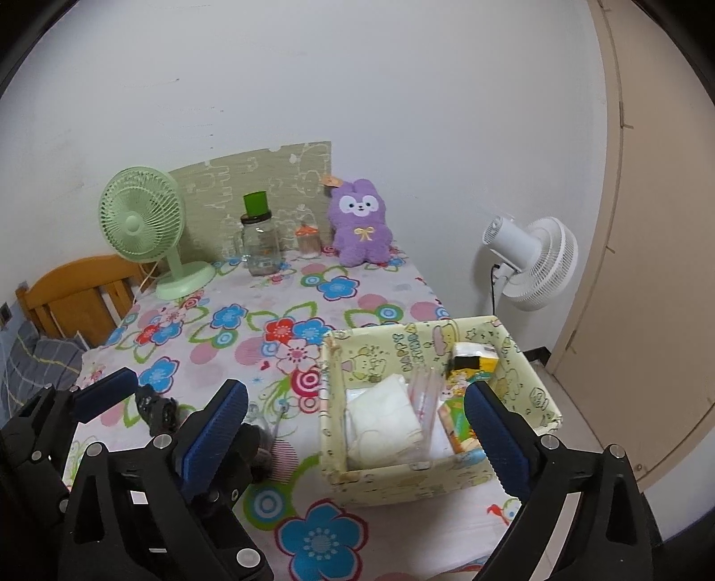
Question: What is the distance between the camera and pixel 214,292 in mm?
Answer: Roughly 560 mm

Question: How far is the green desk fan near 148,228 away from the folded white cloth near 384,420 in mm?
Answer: Roughly 541 mm

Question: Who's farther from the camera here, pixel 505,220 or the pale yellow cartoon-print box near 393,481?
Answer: Pixel 505,220

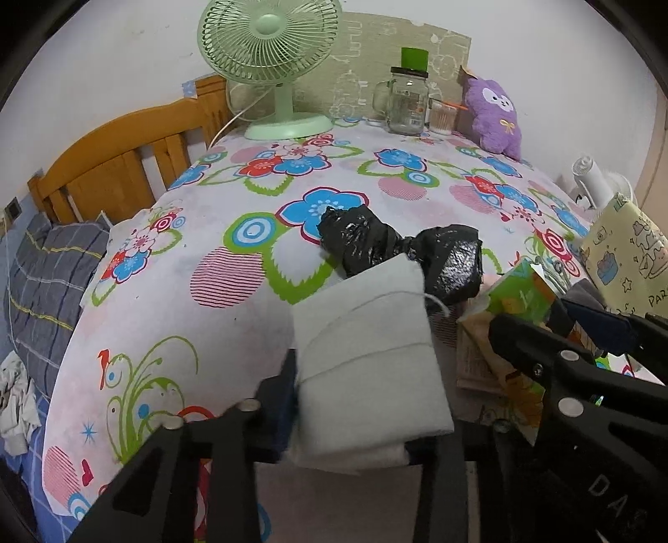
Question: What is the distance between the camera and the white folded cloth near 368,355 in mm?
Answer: Roughly 83 mm

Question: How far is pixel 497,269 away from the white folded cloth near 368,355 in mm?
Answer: Roughly 159 mm

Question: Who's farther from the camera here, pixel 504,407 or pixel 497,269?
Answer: Pixel 497,269

